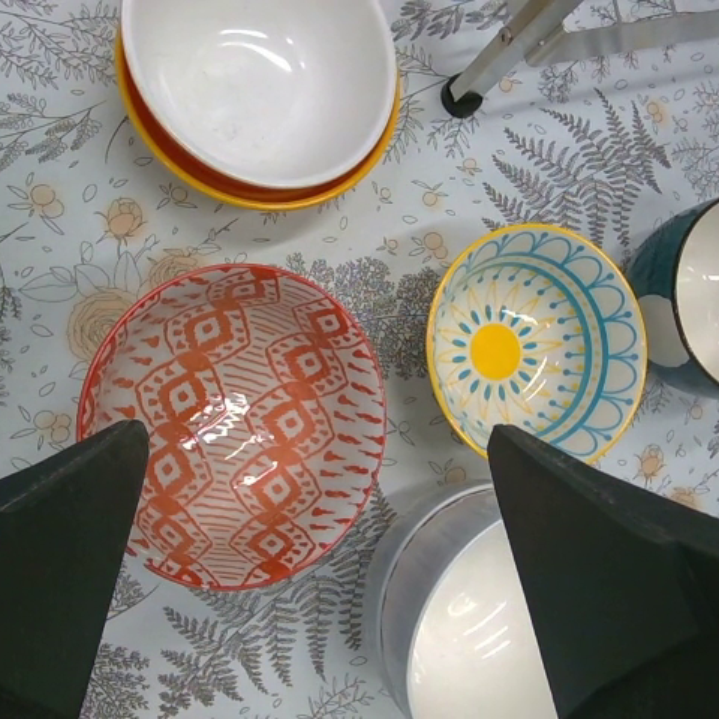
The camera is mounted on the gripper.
The Euclidean distance from the gripper fingertips to the white bowl @ (271, 89) is twenty-one centimetres.
The lateral shift required before the jaws line up with the yellow-rimmed bowl @ (179, 161) is six centimetres to the left.
If you compare the red-patterned bowl @ (249, 373) and the floral bowl @ (535, 325), the one nearest the gripper jaws is the red-patterned bowl.
Along the gripper's pointing direction, the yellow-rimmed bowl @ (179, 161) lies ahead of the fingertips by fourteen centimetres.
